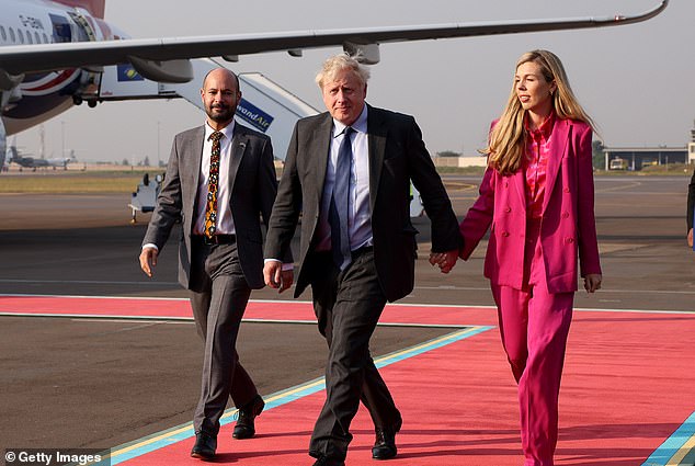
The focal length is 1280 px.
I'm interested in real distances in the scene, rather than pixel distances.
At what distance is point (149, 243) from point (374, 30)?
52.0 feet

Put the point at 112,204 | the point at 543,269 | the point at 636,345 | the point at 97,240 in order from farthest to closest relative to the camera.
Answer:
the point at 112,204 → the point at 97,240 → the point at 636,345 → the point at 543,269

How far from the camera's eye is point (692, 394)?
815 cm

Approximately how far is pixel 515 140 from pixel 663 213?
3294cm

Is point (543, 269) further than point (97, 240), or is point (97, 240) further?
point (97, 240)

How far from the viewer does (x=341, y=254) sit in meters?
5.94

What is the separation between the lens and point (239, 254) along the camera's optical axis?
6574 millimetres

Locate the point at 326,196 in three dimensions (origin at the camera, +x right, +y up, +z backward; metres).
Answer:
(-0.10, 0.17, -5.96)

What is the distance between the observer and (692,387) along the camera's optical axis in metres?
8.41

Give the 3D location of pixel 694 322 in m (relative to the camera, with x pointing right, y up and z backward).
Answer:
(3.26, -0.85, -12.02)

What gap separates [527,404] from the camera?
18.8 ft

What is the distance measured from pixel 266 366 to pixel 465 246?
3.63 meters

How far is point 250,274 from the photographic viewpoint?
658cm

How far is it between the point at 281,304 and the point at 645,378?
5756 mm

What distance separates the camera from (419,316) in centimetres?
1262

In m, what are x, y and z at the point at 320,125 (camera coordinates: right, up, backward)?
(-0.13, 0.51, -6.05)

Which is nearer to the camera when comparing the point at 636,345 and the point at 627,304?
the point at 636,345

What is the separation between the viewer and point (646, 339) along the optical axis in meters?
10.9

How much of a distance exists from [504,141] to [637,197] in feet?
159

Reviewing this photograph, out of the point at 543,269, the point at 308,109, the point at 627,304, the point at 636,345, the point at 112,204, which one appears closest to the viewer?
the point at 543,269

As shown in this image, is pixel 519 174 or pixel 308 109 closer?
pixel 519 174

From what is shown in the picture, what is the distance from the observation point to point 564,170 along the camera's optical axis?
577 centimetres

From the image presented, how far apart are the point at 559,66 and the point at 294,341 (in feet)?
17.8
